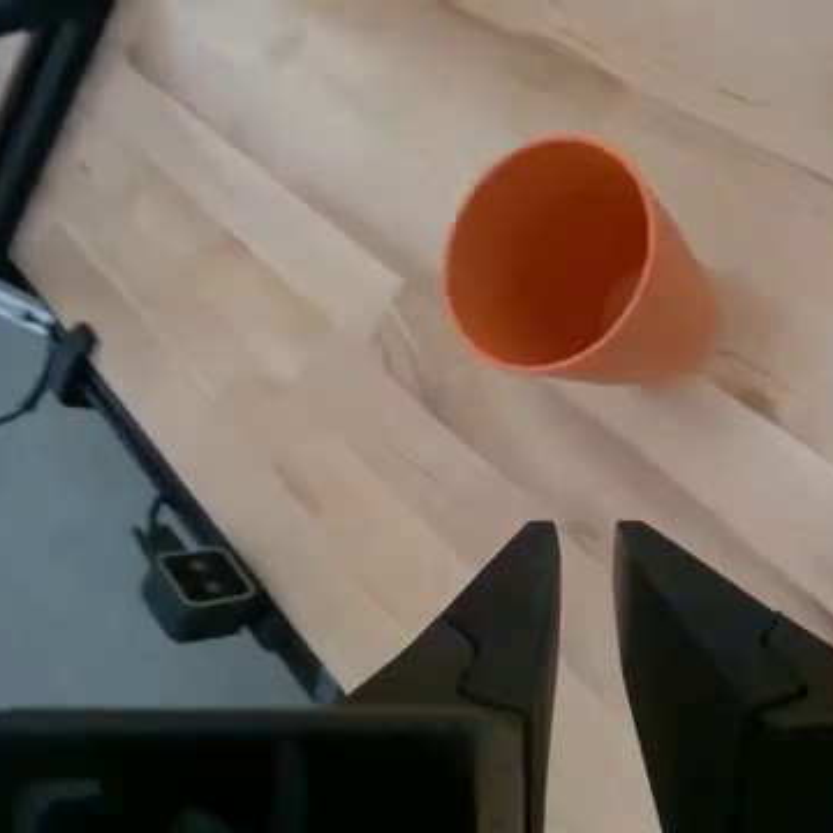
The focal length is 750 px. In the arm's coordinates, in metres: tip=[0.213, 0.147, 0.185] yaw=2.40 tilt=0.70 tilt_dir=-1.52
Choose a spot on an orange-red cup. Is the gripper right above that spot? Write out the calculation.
Orange-red cup: pixel (579, 292)
Spot straight below the gripper: (825, 522)
Gap right in the image ≈ -0.092 m
Gap up in the image ≈ 0.097 m
Image right, in the arm's axes = (cos(yaw), sin(yaw)) = (cos(2.40), sin(2.40)) = (-0.737, 0.675)
Image up, in the arm's axes = (-sin(yaw), cos(yaw)) = (-0.675, -0.737)
Move = gap right * image right + gap up * image up = -0.092 * (-0.737, 0.675) + 0.097 * (-0.675, -0.737) = (0.002, -0.134) m
New position = tip + move = (0.213, 0.147) + (0.002, -0.134) = (0.215, 0.013) m
Distance to move = sqrt(0.002^2 + (-0.134)^2) = 0.134 m
Lined up (within 0.02 m)? 0.134 >= 0.02, so no
